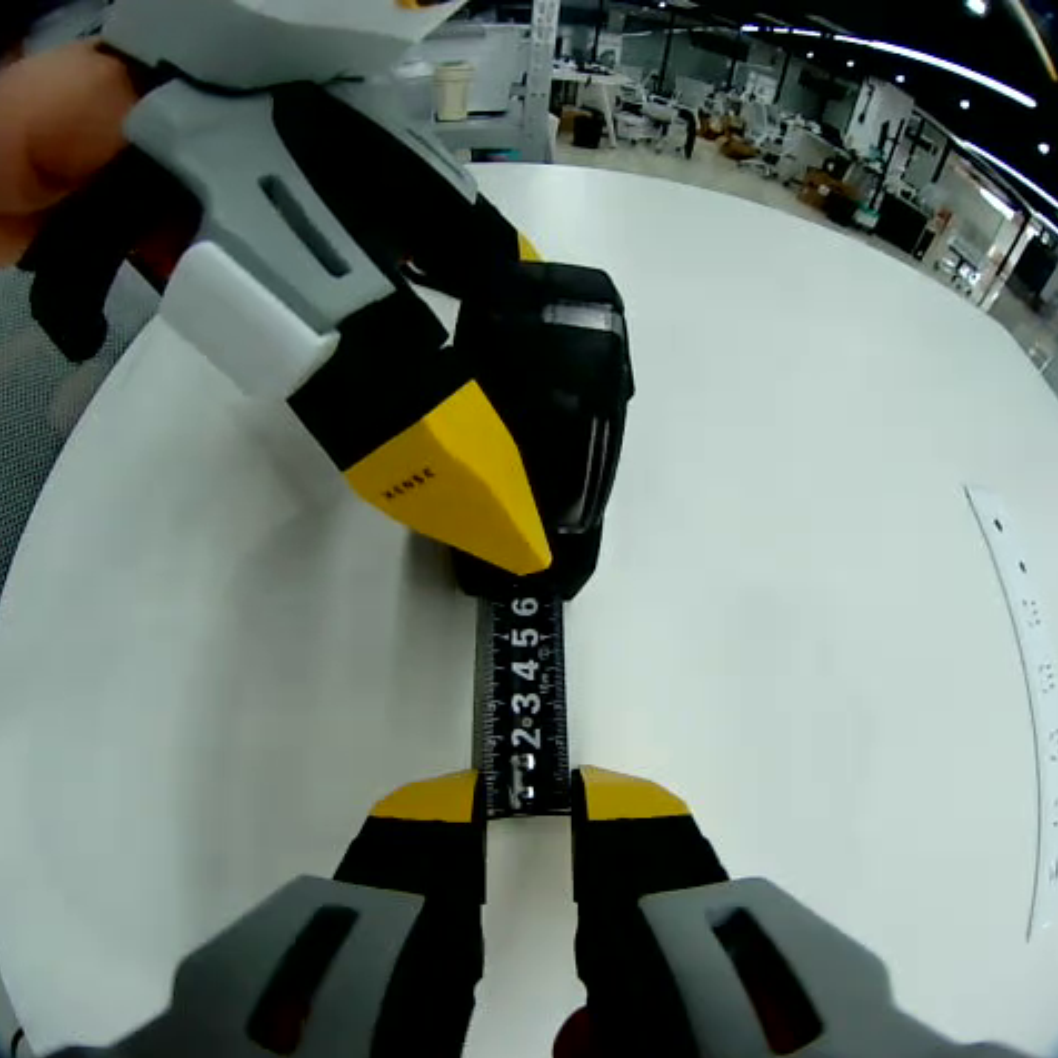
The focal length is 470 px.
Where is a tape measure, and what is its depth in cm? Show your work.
Position in the image: (518, 701)
Edges: (477, 709), (566, 705)
Size in the image = √((566 − 477)² + (709 − 705)²) = 89 px
Physical size ≈ 2.4 cm
Distance from the camera = focal length × physical size / size in the image = 470 × 2.4 / 89 = 12.7 cm
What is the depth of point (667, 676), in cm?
14.7
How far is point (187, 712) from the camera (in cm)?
12.5
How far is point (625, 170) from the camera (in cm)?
266.2
